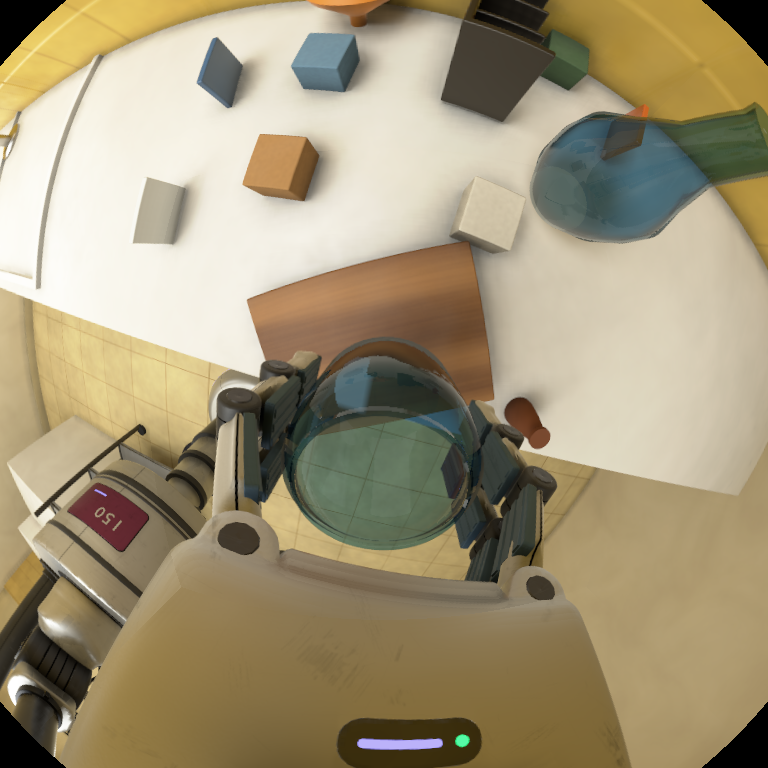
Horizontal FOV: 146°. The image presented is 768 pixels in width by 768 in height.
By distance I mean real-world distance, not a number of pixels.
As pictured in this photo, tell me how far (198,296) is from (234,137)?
7.68 inches

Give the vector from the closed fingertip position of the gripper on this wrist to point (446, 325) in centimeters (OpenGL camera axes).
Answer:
(5.7, 7.7, -12.3)

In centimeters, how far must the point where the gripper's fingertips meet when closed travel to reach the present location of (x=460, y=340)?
16.0

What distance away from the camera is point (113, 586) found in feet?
0.735

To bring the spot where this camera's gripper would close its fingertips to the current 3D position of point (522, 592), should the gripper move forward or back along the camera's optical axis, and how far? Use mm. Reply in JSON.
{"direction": "back", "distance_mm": 100}

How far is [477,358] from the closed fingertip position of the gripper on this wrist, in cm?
16.8

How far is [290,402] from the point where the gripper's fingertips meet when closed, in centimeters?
5.3

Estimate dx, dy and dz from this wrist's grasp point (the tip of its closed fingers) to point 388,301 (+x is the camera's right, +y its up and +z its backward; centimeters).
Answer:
(0.4, 9.8, -11.8)

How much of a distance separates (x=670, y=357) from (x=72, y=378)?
2.948m

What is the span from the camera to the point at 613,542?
3.610ft

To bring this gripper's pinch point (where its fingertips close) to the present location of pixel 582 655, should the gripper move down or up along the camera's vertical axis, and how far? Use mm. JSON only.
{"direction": "down", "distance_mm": 27}

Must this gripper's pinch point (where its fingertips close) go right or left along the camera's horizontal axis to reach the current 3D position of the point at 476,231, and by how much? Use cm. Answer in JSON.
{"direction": "right", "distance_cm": 7.7}

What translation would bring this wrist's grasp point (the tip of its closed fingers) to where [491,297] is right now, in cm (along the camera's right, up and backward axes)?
(11.1, 11.3, -14.2)

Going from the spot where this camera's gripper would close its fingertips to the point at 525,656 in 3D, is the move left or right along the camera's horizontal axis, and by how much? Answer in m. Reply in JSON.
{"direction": "right", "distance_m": 0.023}

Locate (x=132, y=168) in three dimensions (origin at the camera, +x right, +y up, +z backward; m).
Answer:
(-0.344, 0.295, -0.229)

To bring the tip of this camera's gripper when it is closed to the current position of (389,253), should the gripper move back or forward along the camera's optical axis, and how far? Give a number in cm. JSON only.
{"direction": "forward", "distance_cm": 13.1}

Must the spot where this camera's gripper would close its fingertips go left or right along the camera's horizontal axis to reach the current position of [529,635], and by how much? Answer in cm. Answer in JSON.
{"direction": "right", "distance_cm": 2.5}

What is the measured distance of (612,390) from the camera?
1.047ft

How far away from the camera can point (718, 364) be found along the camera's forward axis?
0.292 meters

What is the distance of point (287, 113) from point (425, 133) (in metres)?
0.153
